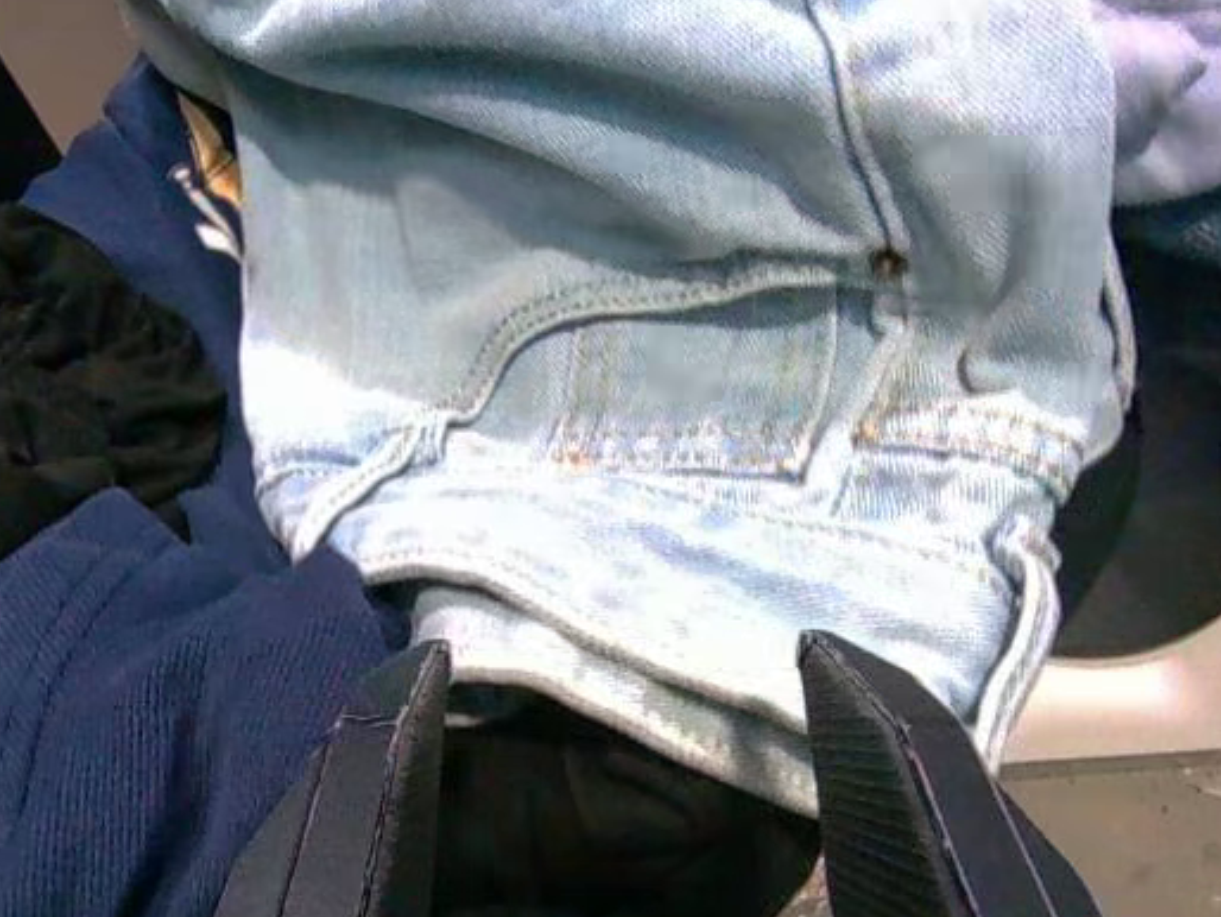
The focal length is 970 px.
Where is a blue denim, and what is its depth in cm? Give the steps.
Pixel: (687, 333)
Opposite edges: (248, 397), (1124, 397)
Span in pixels = 1124 - 248 = 876 px
Actual span ≈ 18.2 cm
Distance = focal length · actual span / span in pixels = 970 · 18.2 / 876 = 20.2 cm
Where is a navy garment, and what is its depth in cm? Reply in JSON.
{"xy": [131, 690], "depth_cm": 13.6}
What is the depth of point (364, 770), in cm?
8.3
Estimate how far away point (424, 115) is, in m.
0.20
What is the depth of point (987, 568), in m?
0.15
